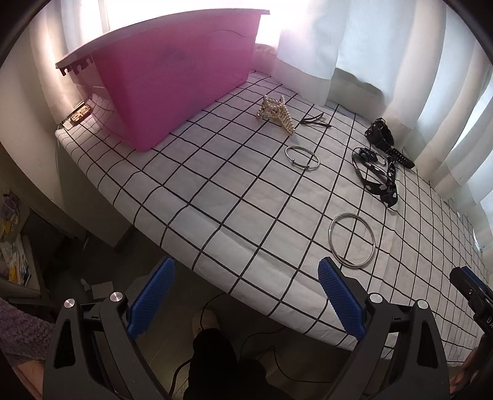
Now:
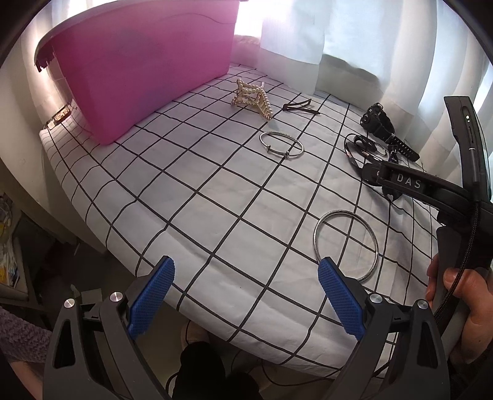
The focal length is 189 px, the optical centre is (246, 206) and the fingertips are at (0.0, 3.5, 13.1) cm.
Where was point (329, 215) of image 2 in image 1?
[339, 216]
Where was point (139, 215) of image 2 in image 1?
[193, 217]
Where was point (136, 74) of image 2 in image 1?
[175, 87]
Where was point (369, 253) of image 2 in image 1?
[368, 246]
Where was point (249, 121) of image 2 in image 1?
[274, 135]
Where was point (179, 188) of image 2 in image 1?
[225, 195]
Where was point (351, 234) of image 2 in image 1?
[355, 231]
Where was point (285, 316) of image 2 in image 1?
[312, 290]
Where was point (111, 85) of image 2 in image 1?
[153, 97]
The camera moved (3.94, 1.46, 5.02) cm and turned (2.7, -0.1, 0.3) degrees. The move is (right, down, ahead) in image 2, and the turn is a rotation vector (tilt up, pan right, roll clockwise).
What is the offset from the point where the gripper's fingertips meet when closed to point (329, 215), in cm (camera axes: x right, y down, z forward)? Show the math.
Match in image 1: (339, 216)
Lens distortion: too large to triangulate
Depth by eye ≈ 16.6 cm
Right of the camera ≈ 7.8 cm
Down from the camera ≈ 0.9 cm
Offset = (right, down, depth) - fingertips = (7.8, 0.9, 16.6) - (0.0, 3.5, 13.1) = (7.8, -2.6, 3.5) cm
Would closing now pinch that exact spot? no
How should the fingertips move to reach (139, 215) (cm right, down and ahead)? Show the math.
Match in image 1: (193, 217)
Lens distortion: too large to triangulate
Depth by eye ≈ 15.1 cm
Right of the camera ≈ -9.7 cm
Down from the camera ≈ 0.8 cm
Offset = (right, down, depth) - fingertips = (-9.7, 0.8, 15.1) - (0.0, 3.5, 13.1) = (-9.7, -2.7, 2.0) cm
Would closing now pinch that exact spot? no
